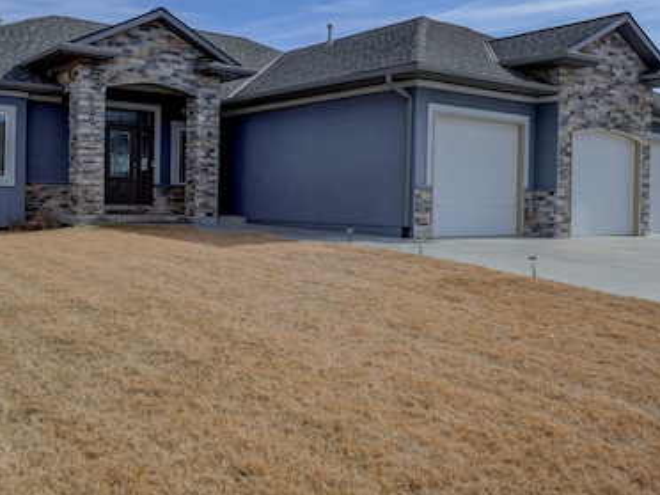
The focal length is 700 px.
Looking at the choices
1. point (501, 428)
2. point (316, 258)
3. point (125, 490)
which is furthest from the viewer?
point (316, 258)

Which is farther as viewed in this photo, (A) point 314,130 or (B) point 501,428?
(A) point 314,130

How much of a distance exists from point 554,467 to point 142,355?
296 cm

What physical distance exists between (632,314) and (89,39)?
11583 mm

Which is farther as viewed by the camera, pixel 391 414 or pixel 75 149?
pixel 75 149

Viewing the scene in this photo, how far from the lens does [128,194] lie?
56.2 feet

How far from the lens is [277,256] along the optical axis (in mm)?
9454

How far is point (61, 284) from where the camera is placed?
24.1ft

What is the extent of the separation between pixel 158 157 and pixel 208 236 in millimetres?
5890

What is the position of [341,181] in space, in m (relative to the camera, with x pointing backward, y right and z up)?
(-14.93, 0.25, 1.40)

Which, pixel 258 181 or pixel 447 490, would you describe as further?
pixel 258 181

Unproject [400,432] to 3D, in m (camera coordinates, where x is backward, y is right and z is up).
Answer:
(-4.27, 0.42, -1.10)

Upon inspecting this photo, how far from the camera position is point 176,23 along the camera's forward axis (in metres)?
14.9

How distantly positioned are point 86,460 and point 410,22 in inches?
546

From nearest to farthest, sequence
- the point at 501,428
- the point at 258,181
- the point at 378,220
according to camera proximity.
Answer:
1. the point at 501,428
2. the point at 378,220
3. the point at 258,181

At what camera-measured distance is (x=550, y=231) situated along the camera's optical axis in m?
15.2

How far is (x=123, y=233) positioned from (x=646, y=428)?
990 centimetres

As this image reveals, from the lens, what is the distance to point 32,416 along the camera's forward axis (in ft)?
14.0

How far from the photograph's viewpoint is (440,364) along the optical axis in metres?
5.38

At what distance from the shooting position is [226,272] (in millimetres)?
8223

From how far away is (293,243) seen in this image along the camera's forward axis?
35.9 ft

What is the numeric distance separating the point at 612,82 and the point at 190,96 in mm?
9793

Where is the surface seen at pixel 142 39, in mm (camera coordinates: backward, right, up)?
(-14801, -3981, 4424)
